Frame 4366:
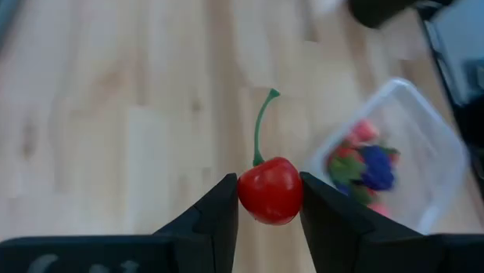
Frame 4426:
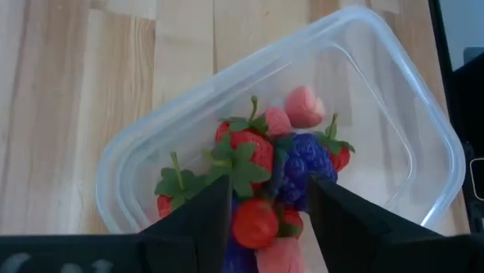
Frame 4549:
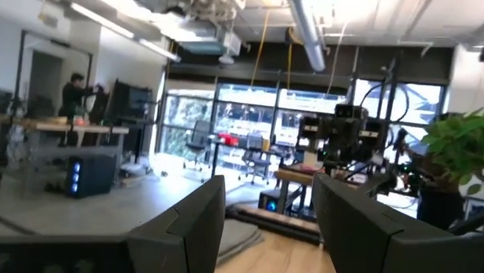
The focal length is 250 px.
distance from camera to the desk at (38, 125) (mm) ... 2786
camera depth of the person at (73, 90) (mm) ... 3684
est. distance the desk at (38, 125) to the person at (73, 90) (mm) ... 1073
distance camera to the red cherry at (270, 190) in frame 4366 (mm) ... 91
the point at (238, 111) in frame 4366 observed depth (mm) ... 304
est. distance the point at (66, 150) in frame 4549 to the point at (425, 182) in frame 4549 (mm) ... 3767
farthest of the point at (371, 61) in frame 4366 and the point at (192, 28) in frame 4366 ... point at (371, 61) in frame 4366
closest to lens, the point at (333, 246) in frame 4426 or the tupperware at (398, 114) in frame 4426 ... point at (333, 246) in frame 4426
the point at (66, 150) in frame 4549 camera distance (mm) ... 3160
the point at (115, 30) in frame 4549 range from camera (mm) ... 4288
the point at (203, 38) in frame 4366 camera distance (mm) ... 322
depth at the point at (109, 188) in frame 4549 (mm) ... 3439
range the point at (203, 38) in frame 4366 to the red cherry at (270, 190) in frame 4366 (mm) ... 278
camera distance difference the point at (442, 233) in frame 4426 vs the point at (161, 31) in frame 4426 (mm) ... 54
